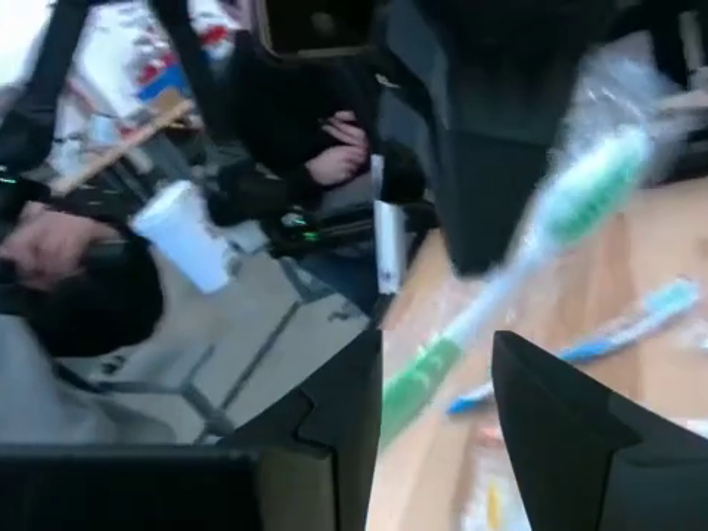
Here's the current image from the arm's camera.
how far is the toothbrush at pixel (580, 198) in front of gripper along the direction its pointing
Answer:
Looks like 0.023 m.
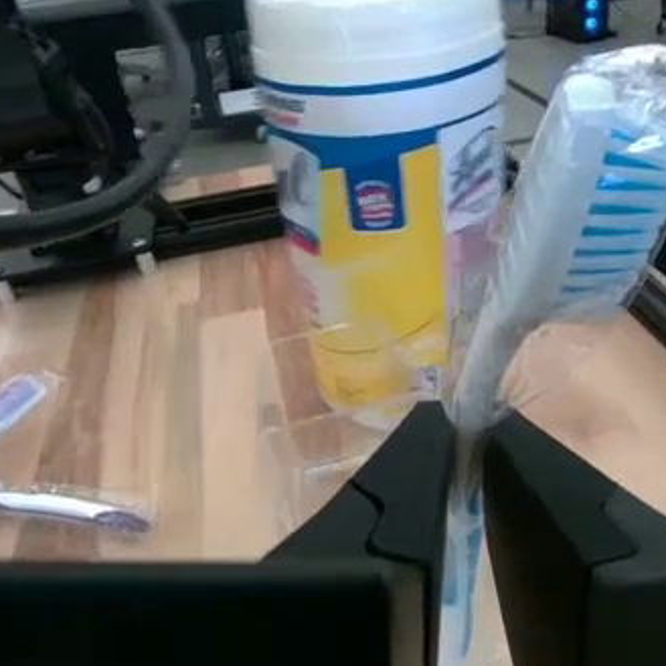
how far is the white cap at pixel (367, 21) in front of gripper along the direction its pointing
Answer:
Looks like 0.169 m.
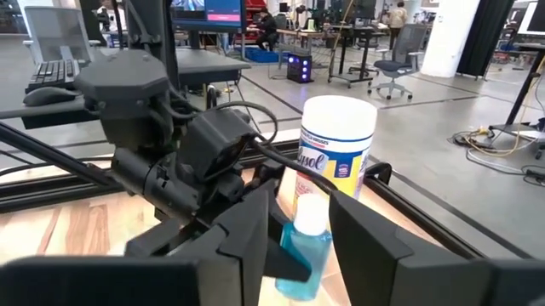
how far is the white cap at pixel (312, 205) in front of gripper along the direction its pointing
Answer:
Looks like 0.076 m.
